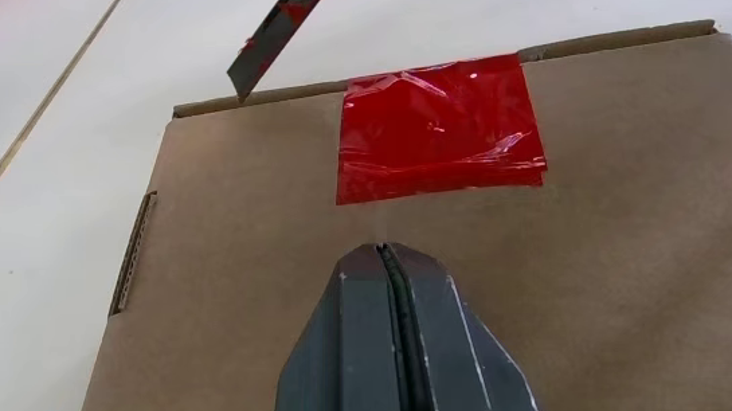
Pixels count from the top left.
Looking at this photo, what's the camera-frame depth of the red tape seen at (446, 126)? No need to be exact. The red tape seen at (446, 126) sits about 13 cm away.
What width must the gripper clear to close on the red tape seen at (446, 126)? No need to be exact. Looks like 5 cm.
